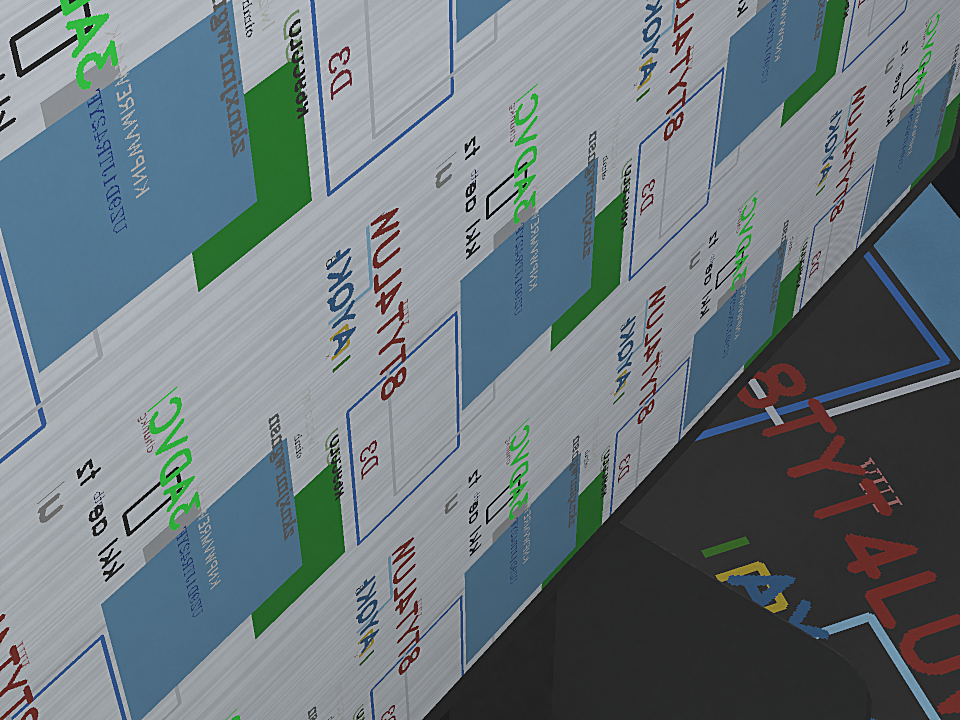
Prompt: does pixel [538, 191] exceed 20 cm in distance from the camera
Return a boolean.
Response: True

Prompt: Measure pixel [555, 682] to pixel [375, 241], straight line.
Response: 31.1 cm

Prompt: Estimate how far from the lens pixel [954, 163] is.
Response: 221.4 cm

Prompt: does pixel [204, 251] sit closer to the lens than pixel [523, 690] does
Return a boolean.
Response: True

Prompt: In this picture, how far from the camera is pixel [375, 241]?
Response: 37.4 cm

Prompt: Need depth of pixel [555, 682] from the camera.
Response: 64.9 cm

